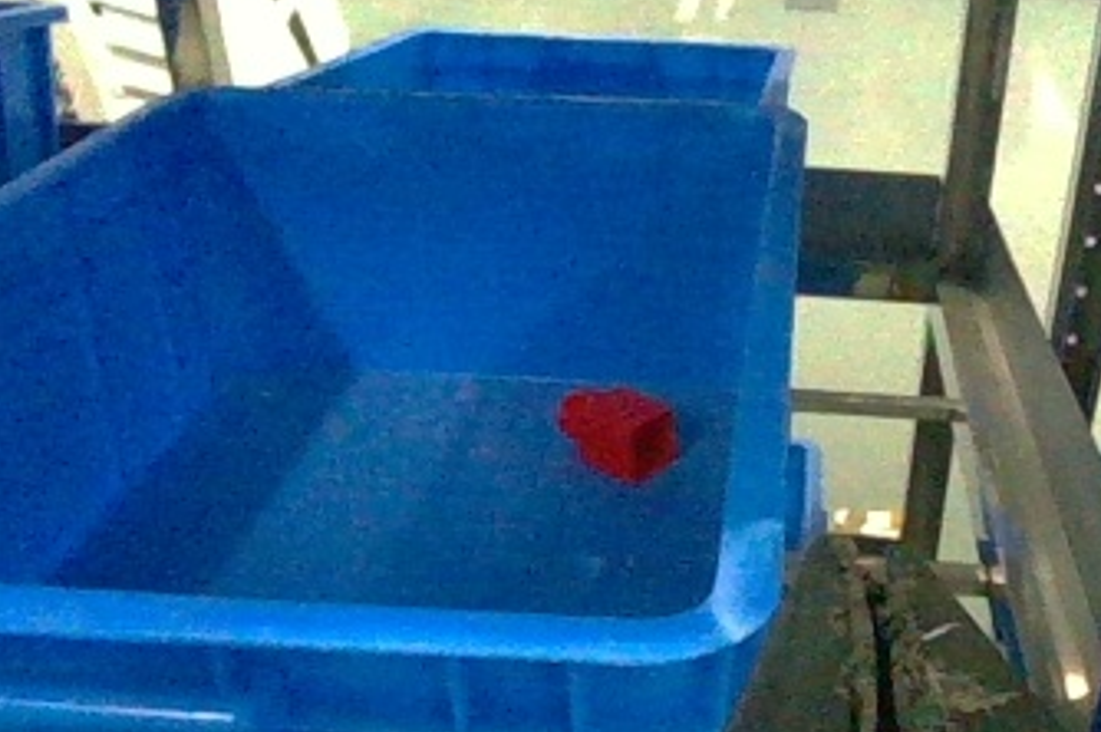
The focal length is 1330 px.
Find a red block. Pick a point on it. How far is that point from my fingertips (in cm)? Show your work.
Where the fingertips would meet: at (839, 649), depth ≈ 10.1 cm
Red block: at (614, 430), depth ≈ 64.0 cm
Ahead = object depth - fingertip depth = 64.0 - 10.1 = 53.9 cm
Right of the fingertips ≈ -6.1 cm
Down from the fingertips ≈ 1.6 cm
Distance = √(ahead² + right² + down²) = √(53.9² + (-6.1)² + 1.6²) = 54.3 cm
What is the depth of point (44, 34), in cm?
111.3
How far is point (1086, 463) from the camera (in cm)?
75.3
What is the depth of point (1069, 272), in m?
1.035
